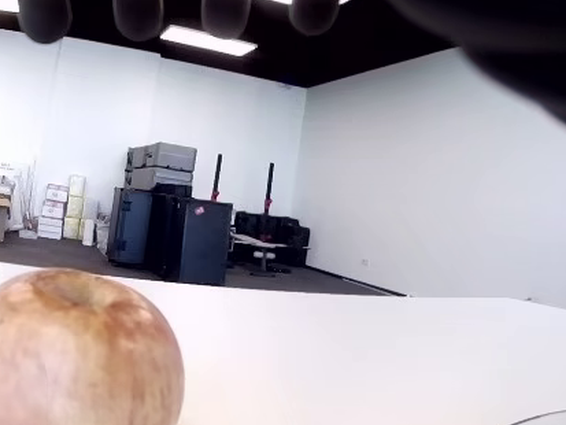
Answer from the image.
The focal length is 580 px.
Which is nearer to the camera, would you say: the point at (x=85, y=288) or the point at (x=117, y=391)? The point at (x=117, y=391) is nearer the lens.
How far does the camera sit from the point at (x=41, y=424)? Roughly 0.147 meters.
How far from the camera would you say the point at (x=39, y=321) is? Its depth is about 0.157 meters.
